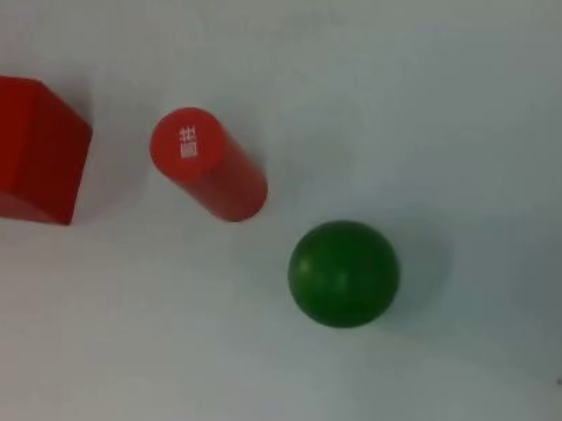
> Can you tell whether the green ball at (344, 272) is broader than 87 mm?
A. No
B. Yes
A. No
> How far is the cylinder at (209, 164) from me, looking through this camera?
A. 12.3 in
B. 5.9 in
A. 12.3 in
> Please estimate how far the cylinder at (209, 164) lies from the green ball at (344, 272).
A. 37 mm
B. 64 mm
B. 64 mm
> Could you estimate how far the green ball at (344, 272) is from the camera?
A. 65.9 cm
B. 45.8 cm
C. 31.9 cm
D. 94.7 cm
C. 31.9 cm
